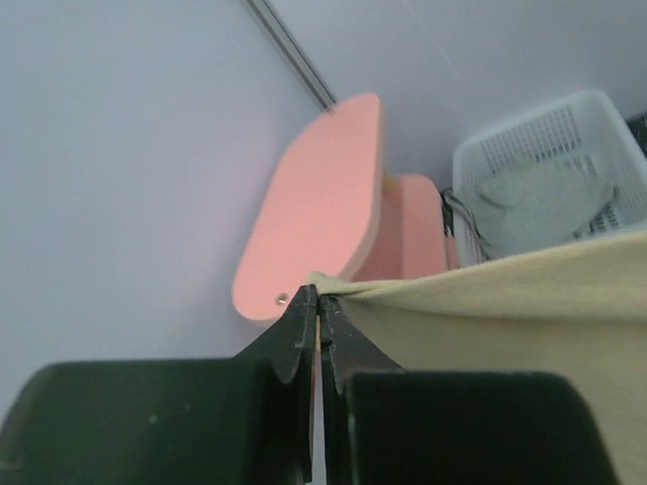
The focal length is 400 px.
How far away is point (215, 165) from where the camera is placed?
0.494m

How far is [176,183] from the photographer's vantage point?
17.08 inches

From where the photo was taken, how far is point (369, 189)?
0.388 meters

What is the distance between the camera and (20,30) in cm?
33.6

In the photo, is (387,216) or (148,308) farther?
(387,216)

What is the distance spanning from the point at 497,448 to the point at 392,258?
0.537 metres

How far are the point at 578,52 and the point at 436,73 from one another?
0.231 m

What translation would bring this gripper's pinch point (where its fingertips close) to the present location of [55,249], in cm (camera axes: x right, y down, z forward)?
(-21.3, -1.7, 16.2)

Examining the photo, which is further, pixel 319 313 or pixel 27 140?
pixel 27 140

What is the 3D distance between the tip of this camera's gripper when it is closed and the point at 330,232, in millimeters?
232

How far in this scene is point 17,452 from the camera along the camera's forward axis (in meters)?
0.029

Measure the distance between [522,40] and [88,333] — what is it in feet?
2.451

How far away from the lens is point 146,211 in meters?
0.392

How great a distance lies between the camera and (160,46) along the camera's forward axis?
0.469 m

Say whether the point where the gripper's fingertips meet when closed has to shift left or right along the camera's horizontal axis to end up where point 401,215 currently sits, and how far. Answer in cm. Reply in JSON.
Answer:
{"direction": "right", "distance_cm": 12.1}

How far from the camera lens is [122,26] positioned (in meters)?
0.430

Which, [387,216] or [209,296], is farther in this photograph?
[387,216]

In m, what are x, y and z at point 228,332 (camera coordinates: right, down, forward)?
(-0.107, 0.096, 0.437)

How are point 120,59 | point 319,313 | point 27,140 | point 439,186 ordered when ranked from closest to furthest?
point 319,313, point 27,140, point 120,59, point 439,186

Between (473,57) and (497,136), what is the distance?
0.162 m

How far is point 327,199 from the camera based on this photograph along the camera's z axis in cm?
42.7

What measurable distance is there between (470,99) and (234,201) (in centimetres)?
50.8

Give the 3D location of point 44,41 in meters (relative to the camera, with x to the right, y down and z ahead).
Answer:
(-0.252, -0.184, 0.351)

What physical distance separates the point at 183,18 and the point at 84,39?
0.170 metres

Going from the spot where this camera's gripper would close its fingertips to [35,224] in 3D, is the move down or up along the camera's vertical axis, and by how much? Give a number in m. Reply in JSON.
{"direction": "up", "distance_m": 0.036}

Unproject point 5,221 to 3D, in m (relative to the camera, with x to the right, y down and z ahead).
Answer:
(-0.236, -0.018, 0.287)

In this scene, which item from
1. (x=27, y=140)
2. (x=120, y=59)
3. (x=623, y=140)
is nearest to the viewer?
(x=27, y=140)
